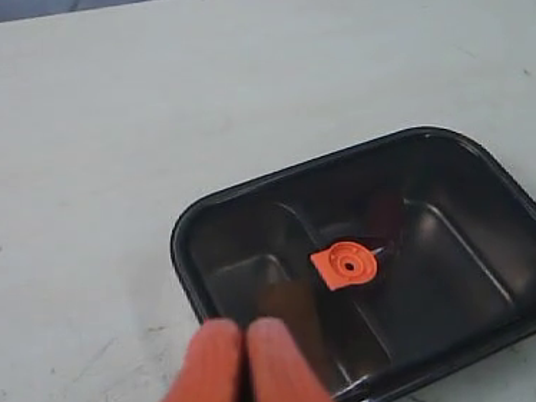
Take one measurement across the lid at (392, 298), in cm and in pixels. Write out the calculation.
Real size ≈ 15.3 cm
Endpoints: (325, 154), (432, 382)
Size in the image = √((432 − 325)² + (382 − 154)²) = 252 px
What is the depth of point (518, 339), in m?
0.387
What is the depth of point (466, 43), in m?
0.641
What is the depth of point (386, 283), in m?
0.472
